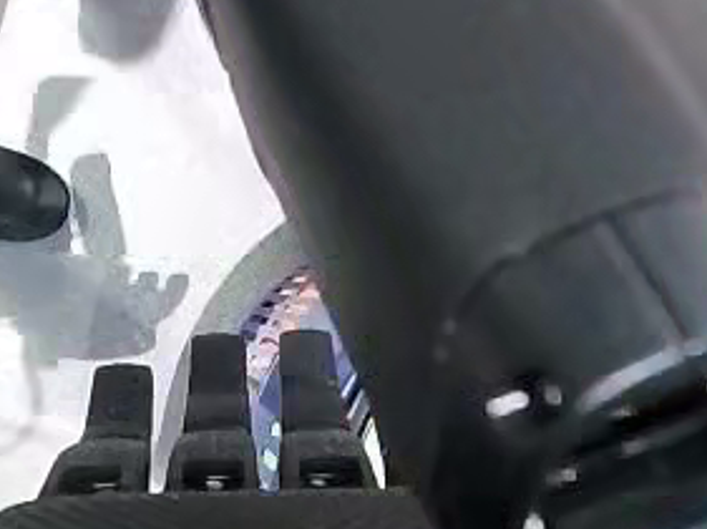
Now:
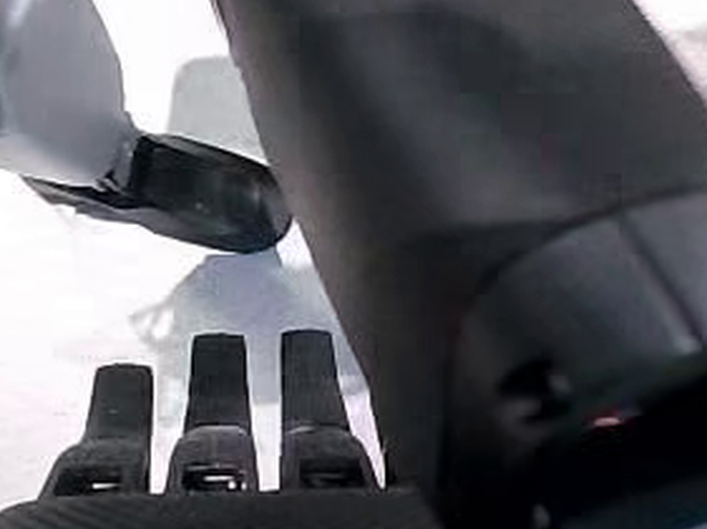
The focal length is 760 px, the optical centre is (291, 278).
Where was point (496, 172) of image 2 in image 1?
on the gripper
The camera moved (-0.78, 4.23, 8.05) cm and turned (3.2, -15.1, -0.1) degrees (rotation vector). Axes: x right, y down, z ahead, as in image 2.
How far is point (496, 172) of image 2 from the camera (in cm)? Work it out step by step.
In image 1: it moves with the camera, so can't triangulate
Depth: about 6.0 cm
